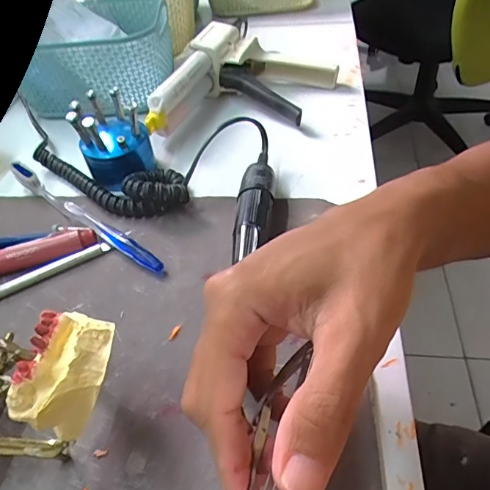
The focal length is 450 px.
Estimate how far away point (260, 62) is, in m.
0.416
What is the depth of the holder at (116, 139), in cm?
38.9
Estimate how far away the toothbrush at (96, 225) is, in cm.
35.7
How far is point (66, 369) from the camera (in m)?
0.188
